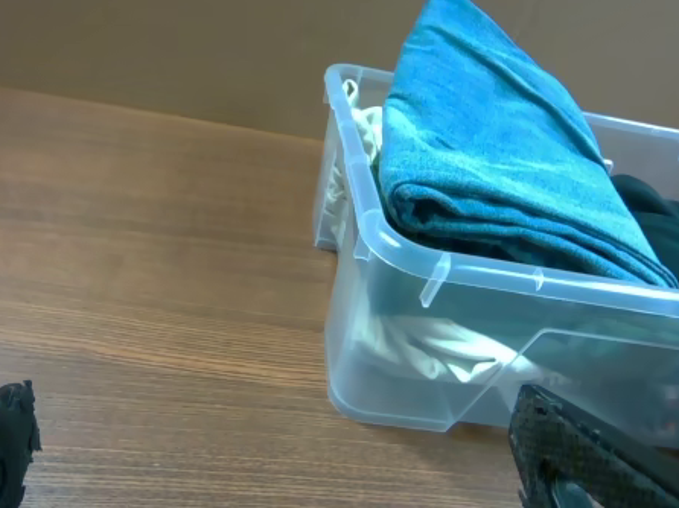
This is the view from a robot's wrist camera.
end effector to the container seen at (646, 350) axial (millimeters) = 123
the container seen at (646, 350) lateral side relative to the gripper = right
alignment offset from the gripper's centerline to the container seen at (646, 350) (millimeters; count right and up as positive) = 184, -86
